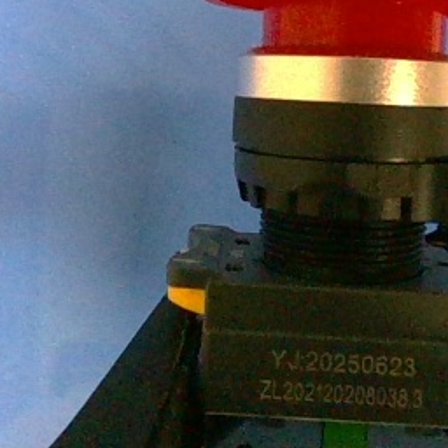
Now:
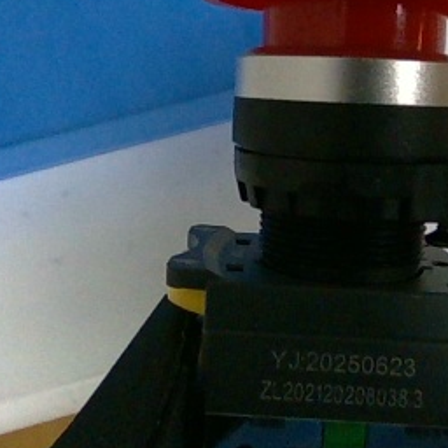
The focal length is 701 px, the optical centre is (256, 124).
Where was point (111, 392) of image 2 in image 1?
on the gripper
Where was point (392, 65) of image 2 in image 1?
moved
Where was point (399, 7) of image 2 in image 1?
moved
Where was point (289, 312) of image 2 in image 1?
moved
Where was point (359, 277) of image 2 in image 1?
on the gripper
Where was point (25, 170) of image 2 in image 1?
out of view
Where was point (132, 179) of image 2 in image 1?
out of view
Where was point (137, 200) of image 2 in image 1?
out of view
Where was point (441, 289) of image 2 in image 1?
on the gripper
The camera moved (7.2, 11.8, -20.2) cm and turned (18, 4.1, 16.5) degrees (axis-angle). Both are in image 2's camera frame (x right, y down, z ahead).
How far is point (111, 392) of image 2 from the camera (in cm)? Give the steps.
Same point in image 1: it moves with the camera, so can't triangulate
Depth ≈ 7.2 cm
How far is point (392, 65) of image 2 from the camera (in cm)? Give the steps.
Same point in image 1: it moved, so can't triangulate
Depth ≈ 7.6 cm
